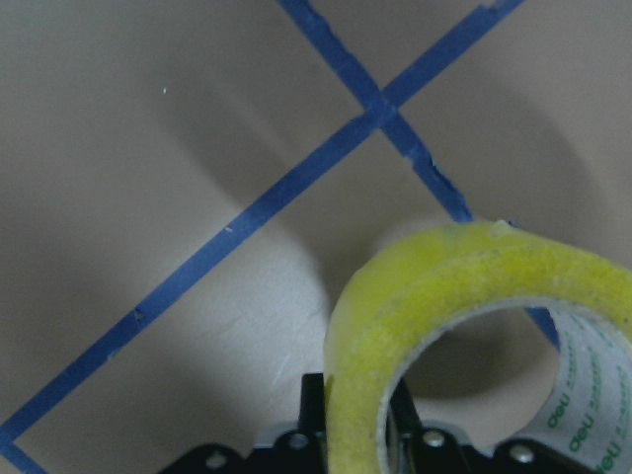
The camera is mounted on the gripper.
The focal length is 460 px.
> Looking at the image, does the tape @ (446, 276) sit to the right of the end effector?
Yep
